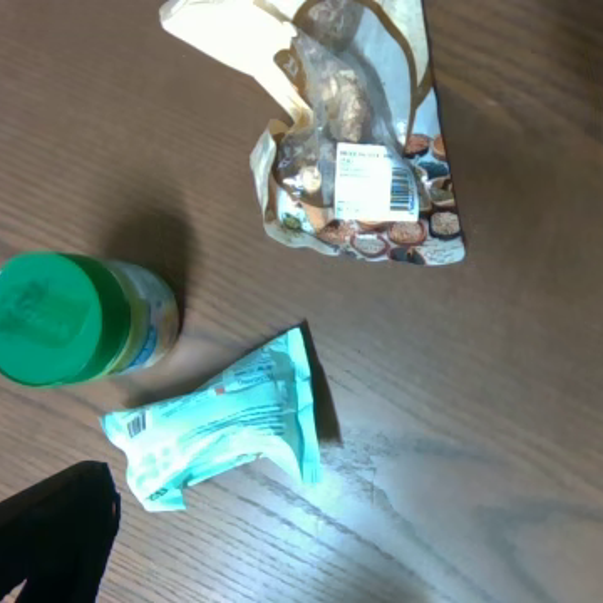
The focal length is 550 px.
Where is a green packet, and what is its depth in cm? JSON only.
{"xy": [242, 419], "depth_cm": 28.7}
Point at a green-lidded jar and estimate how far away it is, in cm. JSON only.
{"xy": [77, 320], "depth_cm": 25.5}
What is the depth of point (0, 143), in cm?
35.3
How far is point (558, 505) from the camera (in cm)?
31.1
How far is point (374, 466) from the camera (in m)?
0.32
